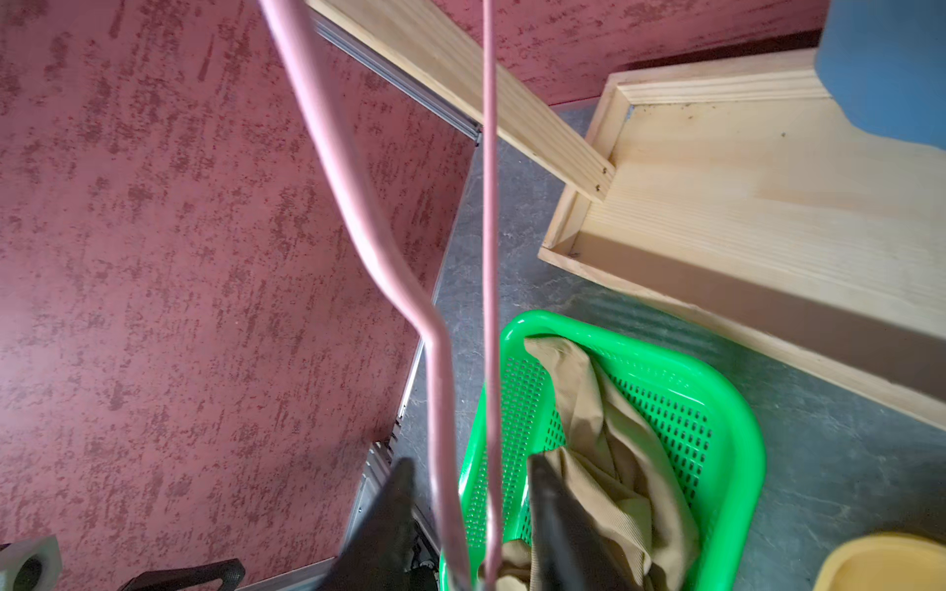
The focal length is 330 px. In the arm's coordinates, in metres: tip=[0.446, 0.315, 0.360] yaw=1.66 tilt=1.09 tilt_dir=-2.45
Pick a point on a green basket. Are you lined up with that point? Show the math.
Green basket: at (691, 405)
Going straight down, the gripper lands at: (490, 474)
Error right in the image ~ -0.030 m (measured parallel to the ground, though from here the point appears right of the landing spot)
Error up in the image ~ 0.029 m
Image right, in the arm's axes = (cos(yaw), sin(yaw)) = (cos(1.66), sin(1.66)) = (-0.089, 0.996)
Image up, in the arm's axes = (-sin(yaw), cos(yaw)) = (-0.996, -0.089)
Move = error right * image right + error up * image up = -0.030 * (-0.089, 0.996) + 0.029 * (-0.996, -0.089) = (-0.026, -0.032) m
Goal = tip + move = (0.446, 0.315) + (-0.026, -0.032) = (0.420, 0.283) m
Length of the move = sqrt((-0.026)**2 + (-0.032)**2) = 0.041 m
Lined up (within 0.02 m)? 0.041 >= 0.02, so no
